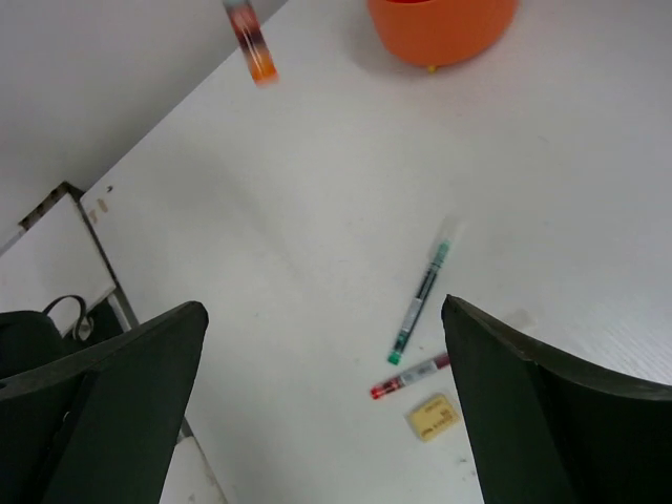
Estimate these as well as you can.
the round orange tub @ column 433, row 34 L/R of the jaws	right
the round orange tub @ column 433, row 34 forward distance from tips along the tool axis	12.5 inches
